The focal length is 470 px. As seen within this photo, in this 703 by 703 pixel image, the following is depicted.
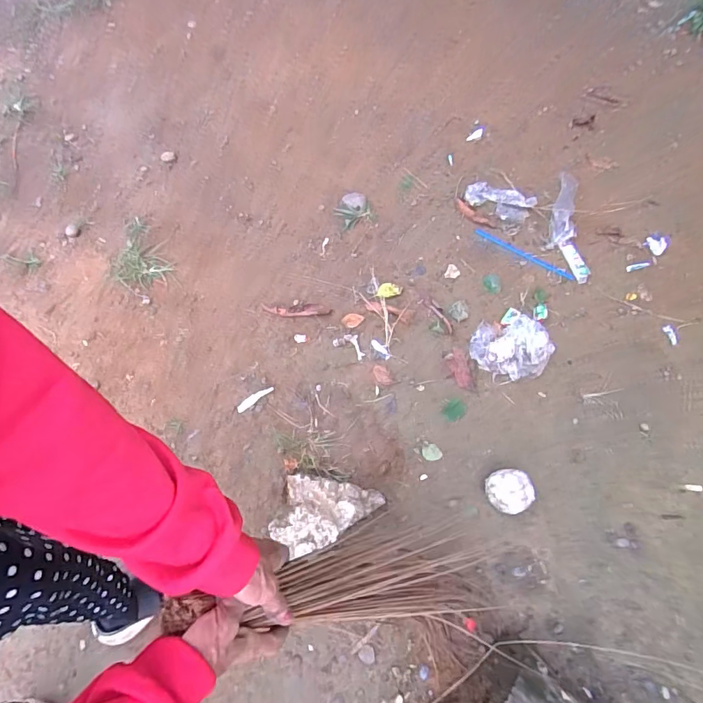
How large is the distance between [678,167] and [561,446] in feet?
2.799

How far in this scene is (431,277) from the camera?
1.140 m

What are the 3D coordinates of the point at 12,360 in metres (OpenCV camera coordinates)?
(-0.164, 0.004, 0.225)

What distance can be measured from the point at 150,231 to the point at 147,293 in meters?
0.183

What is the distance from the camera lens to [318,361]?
106.1cm

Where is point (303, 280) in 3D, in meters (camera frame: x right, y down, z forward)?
(-0.119, -0.174, 1.144)

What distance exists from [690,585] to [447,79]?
1.425m

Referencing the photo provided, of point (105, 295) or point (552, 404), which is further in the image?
point (105, 295)

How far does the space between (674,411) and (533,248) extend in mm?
479

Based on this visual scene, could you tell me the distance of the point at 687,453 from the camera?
950 mm

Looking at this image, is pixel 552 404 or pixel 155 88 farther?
pixel 155 88

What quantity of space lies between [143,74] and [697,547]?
1944 millimetres

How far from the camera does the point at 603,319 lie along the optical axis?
1080 mm

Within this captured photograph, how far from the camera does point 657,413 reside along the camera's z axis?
988 millimetres

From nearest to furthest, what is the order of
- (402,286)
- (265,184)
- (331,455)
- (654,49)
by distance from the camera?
(331,455), (402,286), (265,184), (654,49)

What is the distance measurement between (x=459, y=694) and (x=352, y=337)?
0.695 meters

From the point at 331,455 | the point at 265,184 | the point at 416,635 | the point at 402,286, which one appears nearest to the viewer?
the point at 416,635

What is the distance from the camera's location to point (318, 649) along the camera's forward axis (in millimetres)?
827

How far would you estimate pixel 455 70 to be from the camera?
56.84 inches

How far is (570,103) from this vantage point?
134.1 centimetres

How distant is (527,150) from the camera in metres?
1.292

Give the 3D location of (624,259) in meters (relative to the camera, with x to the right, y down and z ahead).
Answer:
(0.668, -0.224, 1.141)

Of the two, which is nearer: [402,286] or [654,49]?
[402,286]
